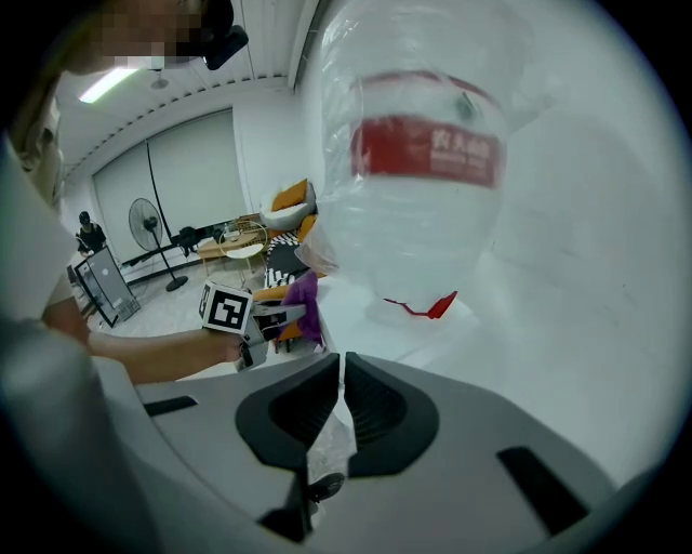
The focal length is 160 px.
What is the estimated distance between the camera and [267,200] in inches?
78.74

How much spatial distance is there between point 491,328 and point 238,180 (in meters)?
3.162

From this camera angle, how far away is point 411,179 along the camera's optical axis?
13.5 centimetres

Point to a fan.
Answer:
(147, 233)

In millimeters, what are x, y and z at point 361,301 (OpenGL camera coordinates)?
(31, -54, -328)

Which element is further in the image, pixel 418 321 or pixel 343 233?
pixel 418 321

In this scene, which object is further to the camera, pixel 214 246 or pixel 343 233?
pixel 214 246

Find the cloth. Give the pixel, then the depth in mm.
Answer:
[306, 303], 335 mm

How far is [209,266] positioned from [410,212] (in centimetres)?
325.5

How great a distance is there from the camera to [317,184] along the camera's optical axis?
1.683 meters

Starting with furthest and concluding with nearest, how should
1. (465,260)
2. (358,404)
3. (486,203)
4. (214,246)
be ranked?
1. (214,246)
2. (465,260)
3. (486,203)
4. (358,404)

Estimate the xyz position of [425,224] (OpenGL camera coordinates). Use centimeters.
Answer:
(8.2, 5.2, -15.7)

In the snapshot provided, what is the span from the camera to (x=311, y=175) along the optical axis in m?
1.815

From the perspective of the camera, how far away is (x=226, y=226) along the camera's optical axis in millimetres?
2350

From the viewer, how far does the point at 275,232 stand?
2.036m

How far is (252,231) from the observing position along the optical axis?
7.354ft

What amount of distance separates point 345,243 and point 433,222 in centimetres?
11.2

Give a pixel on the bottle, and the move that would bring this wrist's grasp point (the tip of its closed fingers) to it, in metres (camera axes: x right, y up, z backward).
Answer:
(416,184), offset (0.074, 0.138, -0.030)

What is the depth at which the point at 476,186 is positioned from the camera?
0.421ft

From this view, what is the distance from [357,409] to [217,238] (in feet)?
8.407
